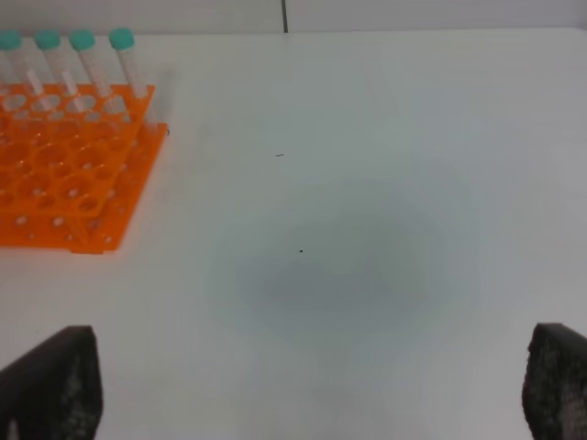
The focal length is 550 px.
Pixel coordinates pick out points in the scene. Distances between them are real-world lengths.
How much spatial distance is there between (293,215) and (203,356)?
0.511 feet

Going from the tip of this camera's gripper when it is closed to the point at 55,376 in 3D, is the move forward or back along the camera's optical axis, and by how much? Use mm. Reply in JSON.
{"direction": "back", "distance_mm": 22}

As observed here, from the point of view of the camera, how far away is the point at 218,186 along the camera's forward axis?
538mm

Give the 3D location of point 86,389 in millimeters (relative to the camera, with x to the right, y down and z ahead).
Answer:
(-41, 33, 111)

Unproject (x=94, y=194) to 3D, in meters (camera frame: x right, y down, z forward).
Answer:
(-0.164, -0.024, 0.461)

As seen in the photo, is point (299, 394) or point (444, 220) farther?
point (444, 220)

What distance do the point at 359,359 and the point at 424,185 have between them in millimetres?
195

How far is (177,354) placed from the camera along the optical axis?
41.7 cm

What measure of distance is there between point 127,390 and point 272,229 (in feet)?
0.593

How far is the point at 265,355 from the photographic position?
41.2cm

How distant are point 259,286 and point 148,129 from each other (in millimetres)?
206

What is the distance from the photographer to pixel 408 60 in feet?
2.199

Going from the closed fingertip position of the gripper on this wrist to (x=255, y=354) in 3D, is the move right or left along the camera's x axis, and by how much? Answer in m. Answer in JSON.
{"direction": "left", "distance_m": 0.032}

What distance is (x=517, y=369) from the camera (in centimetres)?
39.5

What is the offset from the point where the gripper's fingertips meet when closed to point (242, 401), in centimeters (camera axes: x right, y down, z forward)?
(-3.9, 9.4, 26.9)

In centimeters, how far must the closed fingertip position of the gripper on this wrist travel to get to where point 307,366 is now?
29.4

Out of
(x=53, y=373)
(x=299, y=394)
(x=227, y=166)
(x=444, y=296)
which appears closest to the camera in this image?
(x=53, y=373)

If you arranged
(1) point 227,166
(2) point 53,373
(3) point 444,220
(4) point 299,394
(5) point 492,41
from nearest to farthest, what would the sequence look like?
(2) point 53,373, (4) point 299,394, (3) point 444,220, (1) point 227,166, (5) point 492,41

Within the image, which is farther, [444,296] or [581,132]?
[581,132]

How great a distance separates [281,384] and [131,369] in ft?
0.366

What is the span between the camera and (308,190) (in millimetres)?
528

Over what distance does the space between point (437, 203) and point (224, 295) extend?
0.210 meters

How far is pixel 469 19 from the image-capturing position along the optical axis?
70.3 centimetres

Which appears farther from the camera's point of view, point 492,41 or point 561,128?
point 492,41

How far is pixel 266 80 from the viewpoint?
65.8cm

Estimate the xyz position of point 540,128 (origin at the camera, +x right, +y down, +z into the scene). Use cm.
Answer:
(25.4, -9.7, 57.0)

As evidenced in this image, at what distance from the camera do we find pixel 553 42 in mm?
679
